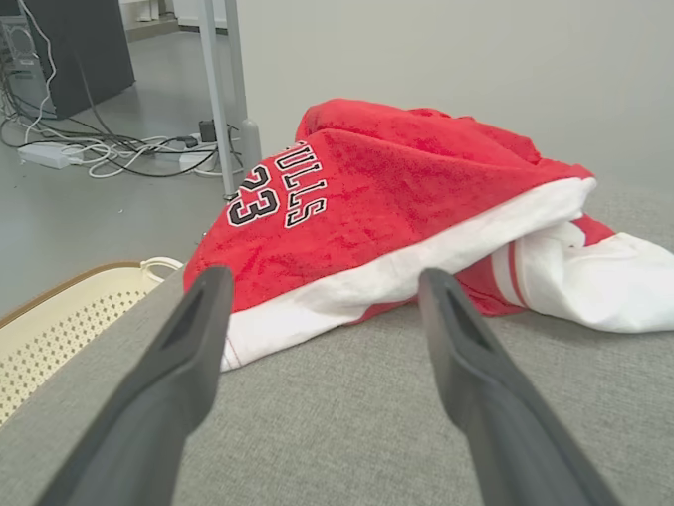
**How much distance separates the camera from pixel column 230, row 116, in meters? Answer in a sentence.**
Measured from the camera, pixel column 230, row 116 is 1.28 meters away.

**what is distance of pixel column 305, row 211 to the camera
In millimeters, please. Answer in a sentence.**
The range from the camera to pixel column 305, row 211 is 284 millimeters.

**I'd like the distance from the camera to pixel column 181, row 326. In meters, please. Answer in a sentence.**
Pixel column 181, row 326 has a depth from the camera of 0.09 meters.

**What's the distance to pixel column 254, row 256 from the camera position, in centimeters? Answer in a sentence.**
From the lens, pixel column 254, row 256 is about 28 centimeters away.

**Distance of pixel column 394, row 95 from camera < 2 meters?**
Yes.

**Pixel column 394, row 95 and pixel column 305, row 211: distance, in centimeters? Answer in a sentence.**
The Euclidean distance from pixel column 394, row 95 to pixel column 305, row 211 measures 58 centimeters.

